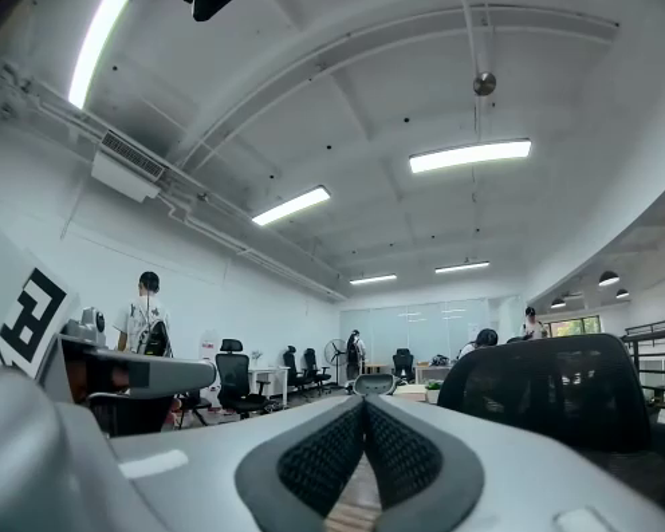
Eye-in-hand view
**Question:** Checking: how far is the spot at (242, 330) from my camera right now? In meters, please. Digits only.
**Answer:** 3.669

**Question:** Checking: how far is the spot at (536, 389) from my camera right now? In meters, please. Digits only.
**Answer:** 0.179

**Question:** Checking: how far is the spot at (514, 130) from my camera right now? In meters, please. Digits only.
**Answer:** 1.798

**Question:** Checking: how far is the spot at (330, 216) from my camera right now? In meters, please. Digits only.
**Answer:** 4.138

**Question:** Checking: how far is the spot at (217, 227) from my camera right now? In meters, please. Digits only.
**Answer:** 3.401

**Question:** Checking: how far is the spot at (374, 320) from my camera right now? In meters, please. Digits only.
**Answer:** 5.673

